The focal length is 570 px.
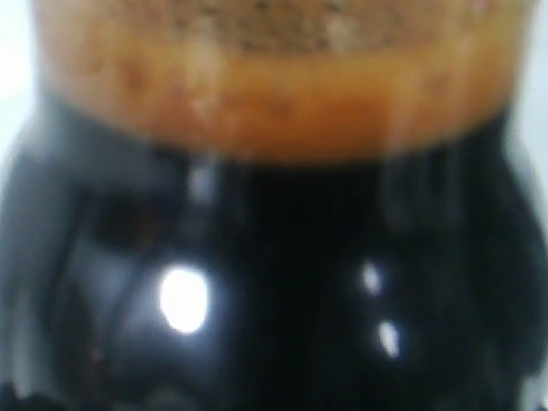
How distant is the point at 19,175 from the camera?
328 mm

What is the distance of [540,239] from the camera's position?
0.996ft

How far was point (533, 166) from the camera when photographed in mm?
350

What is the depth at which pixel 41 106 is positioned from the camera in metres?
0.382

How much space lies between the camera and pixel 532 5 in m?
0.535

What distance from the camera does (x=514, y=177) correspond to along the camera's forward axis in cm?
34.6

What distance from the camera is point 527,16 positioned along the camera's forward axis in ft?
1.691

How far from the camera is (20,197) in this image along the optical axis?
31.2 centimetres
